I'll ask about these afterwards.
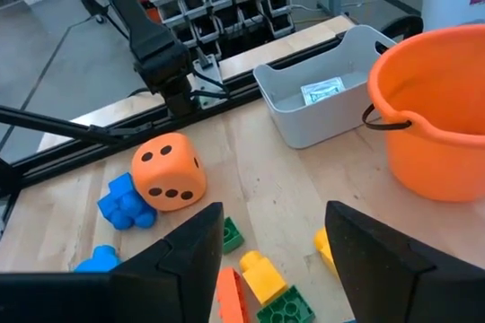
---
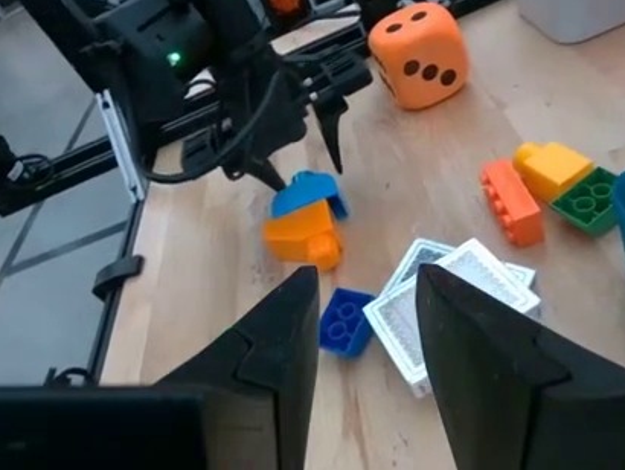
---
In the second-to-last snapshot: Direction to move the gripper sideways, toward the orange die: left.
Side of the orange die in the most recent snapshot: right.
